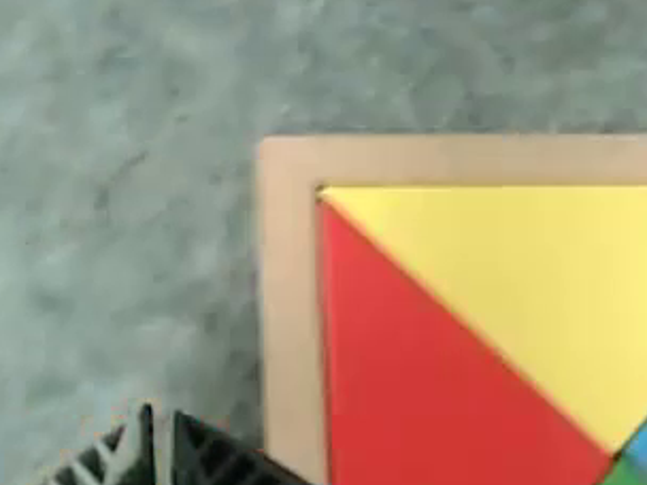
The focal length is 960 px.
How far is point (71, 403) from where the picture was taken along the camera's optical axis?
0.553 ft

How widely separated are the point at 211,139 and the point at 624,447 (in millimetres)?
94

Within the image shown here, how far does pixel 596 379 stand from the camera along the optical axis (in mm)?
171

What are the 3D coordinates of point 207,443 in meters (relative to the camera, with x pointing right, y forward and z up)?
(-0.015, 0.121, -0.026)

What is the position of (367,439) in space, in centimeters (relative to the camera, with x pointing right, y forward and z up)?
(0.8, 16.4, -3.4)

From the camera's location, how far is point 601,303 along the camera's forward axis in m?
0.175

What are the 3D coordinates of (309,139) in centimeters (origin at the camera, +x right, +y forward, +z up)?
(-0.3, 18.1, 1.9)

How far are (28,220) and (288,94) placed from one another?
0.056m

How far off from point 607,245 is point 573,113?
0.030 metres

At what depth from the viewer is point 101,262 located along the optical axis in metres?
0.177

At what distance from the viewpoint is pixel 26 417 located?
6.58 inches

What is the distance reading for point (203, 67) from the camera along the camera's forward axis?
19.1 cm

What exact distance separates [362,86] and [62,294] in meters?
0.071

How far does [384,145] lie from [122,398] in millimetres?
67

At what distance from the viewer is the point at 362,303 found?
0.561 ft

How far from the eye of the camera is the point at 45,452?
0.165m

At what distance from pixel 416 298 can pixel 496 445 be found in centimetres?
2.9

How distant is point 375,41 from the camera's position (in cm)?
19.6
